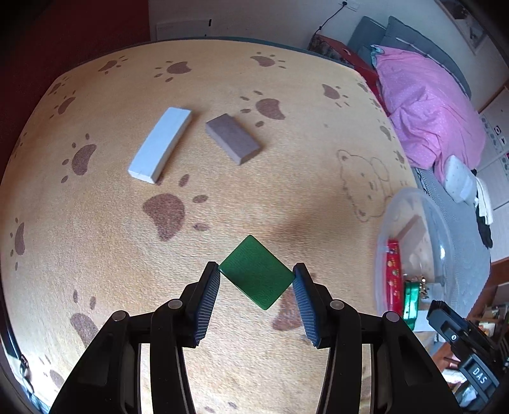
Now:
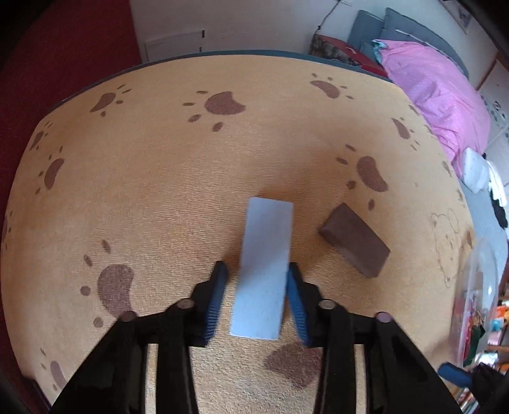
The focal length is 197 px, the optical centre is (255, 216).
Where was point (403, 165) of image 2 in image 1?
[315, 110]
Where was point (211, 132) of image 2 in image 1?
[164, 82]
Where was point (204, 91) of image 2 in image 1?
[170, 61]
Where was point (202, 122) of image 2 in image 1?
[161, 77]
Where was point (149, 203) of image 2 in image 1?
[118, 114]
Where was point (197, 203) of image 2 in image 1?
[142, 113]
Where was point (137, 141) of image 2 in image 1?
[122, 86]
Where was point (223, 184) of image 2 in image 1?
[159, 105]
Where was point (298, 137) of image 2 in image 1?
[218, 84]
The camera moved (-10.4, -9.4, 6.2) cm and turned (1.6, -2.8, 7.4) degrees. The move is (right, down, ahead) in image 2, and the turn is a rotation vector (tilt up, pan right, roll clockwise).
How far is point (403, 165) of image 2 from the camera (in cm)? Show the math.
In image 1: (315, 110)
Lens distortion: too large to triangulate
Depth by eye ≈ 18.5 cm
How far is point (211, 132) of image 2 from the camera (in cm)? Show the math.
In image 1: (164, 82)
Lens distortion: too large to triangulate
Depth by eye ≈ 16.2 cm
